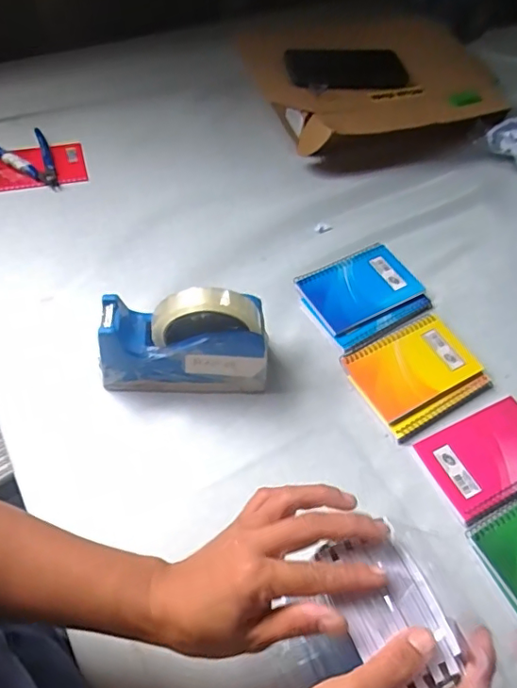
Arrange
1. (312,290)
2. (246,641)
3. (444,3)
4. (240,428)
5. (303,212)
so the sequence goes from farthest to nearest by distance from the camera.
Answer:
(444,3)
(303,212)
(312,290)
(240,428)
(246,641)

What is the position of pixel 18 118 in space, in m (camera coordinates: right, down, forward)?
(-0.334, -0.315, 0.736)

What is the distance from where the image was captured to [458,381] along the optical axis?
0.56 meters

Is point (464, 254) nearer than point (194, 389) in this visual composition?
No

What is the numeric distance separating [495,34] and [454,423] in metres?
0.82

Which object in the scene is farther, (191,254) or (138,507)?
(191,254)

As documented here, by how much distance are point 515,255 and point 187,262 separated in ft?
1.35

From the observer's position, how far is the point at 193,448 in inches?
19.62

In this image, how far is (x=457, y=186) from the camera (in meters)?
0.72

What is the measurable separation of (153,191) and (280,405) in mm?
337

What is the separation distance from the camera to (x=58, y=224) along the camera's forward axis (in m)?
0.64

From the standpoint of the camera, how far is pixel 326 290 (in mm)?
606

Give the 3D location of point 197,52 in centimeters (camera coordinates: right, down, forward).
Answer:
(-10.4, -49.9, 90.1)

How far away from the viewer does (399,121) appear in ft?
2.38

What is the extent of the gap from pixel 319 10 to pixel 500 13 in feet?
1.11

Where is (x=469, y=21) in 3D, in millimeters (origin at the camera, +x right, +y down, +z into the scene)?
(383, -587, 961)

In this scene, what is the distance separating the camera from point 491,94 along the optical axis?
76.4 cm

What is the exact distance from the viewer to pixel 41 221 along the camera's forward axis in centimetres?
64.2

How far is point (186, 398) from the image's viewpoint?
52.8cm

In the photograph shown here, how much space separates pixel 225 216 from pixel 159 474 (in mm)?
336

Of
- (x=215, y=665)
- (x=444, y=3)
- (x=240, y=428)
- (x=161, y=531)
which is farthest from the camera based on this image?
(x=444, y=3)

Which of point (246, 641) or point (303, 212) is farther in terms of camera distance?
point (303, 212)

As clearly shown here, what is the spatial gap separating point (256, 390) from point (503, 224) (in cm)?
41.9
